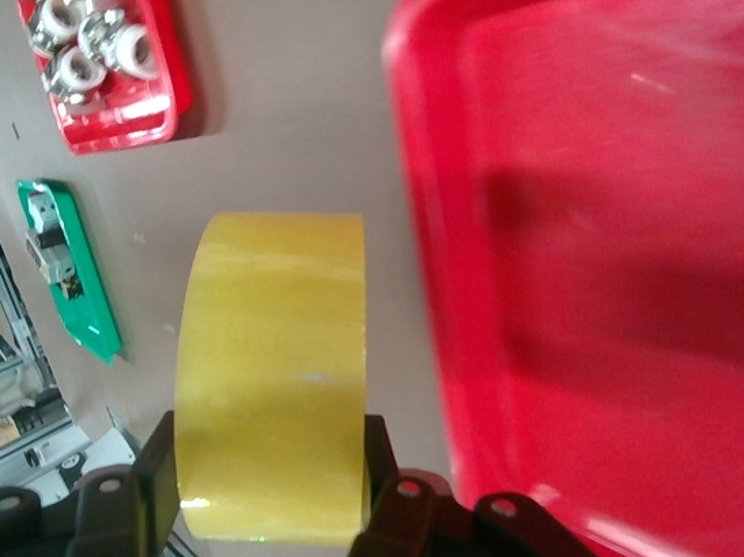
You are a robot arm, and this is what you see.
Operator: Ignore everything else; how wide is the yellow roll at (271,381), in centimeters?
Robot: about 4.6 cm
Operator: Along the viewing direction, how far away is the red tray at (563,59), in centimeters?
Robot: about 22.0 cm
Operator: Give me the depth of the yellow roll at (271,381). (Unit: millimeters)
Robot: about 127 mm
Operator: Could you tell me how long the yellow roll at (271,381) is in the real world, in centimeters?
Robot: about 8.8 cm
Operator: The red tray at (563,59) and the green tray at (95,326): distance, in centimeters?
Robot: about 95.1 cm
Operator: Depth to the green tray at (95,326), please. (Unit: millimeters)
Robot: about 988 mm
